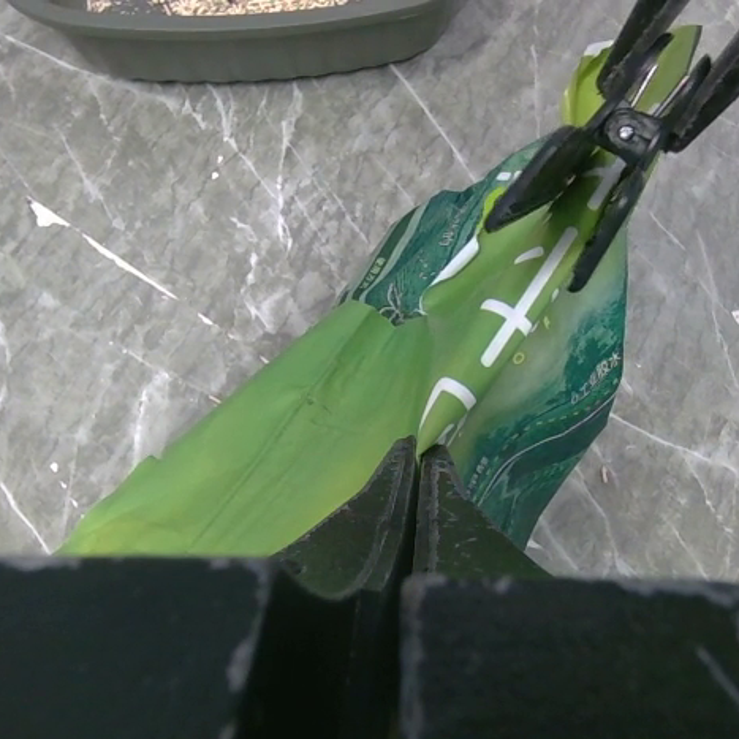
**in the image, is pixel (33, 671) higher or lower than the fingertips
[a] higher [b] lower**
b

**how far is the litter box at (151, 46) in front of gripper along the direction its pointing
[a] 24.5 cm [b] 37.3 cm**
a

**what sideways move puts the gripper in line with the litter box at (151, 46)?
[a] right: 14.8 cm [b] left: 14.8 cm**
b

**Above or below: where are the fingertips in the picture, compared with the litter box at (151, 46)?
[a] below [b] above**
a

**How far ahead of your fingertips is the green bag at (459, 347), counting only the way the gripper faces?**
1.5 cm

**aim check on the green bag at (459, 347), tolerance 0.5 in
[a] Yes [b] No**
b

